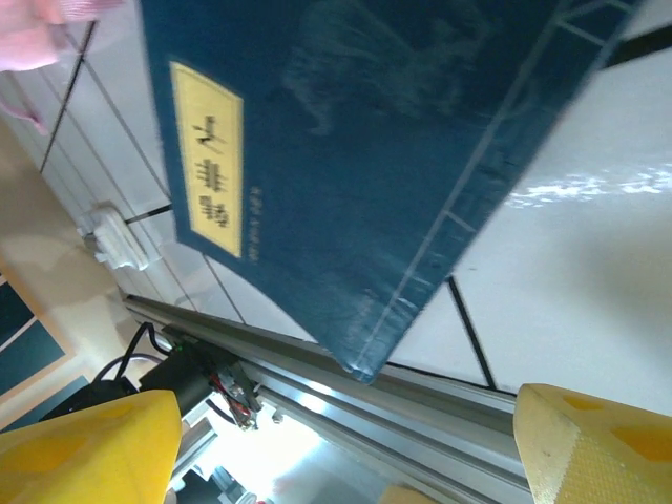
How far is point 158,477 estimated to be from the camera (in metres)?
0.084

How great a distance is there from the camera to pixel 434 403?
187 mm

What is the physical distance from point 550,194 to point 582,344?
1.74 inches

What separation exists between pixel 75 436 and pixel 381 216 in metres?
0.093

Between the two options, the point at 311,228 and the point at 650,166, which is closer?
the point at 650,166

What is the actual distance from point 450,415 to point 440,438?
0.019 m

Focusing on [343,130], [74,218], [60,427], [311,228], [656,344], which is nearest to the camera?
[60,427]

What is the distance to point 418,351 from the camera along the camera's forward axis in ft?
0.546

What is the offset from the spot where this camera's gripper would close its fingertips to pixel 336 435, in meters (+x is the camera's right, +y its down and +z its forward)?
(-0.001, 0.091, 0.196)

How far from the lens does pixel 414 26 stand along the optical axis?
0.088 metres

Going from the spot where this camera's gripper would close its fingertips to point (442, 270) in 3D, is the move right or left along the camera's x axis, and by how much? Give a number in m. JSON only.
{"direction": "right", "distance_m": 0.030}

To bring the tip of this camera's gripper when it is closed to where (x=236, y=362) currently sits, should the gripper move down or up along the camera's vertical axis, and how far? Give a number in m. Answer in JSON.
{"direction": "down", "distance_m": 0.062}

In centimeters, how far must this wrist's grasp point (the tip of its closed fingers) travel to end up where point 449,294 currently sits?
6.0

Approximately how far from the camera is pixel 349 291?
0.532 feet

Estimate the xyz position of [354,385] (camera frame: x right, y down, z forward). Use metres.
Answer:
(0.010, 0.072, 0.232)

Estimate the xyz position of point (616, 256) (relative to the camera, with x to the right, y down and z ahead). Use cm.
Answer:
(6.3, 0.0, 9.2)

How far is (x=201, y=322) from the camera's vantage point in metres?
0.419

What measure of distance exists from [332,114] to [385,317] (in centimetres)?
7.6

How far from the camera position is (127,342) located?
2.303 feet

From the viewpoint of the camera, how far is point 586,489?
67 millimetres

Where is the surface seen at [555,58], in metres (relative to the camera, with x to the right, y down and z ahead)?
(0.039, -0.035, 0.073)

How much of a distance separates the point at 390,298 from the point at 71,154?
1.236ft

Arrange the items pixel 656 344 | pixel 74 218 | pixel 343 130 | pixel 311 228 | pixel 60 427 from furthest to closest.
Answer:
pixel 74 218 → pixel 311 228 → pixel 343 130 → pixel 656 344 → pixel 60 427

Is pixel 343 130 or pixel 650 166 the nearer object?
pixel 650 166

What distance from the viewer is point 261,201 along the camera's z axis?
0.553ft

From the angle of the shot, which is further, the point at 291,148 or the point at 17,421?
the point at 17,421

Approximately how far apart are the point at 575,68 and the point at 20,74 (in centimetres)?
44.1
